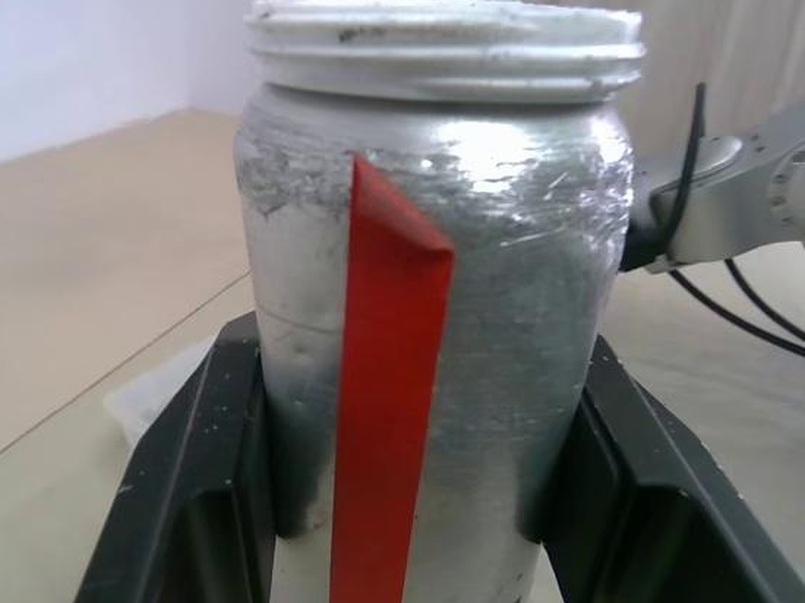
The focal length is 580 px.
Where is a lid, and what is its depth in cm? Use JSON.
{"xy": [354, 46], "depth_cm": 5.4}
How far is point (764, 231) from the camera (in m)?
0.268
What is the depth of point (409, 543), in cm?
6.8
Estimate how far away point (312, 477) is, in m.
0.070
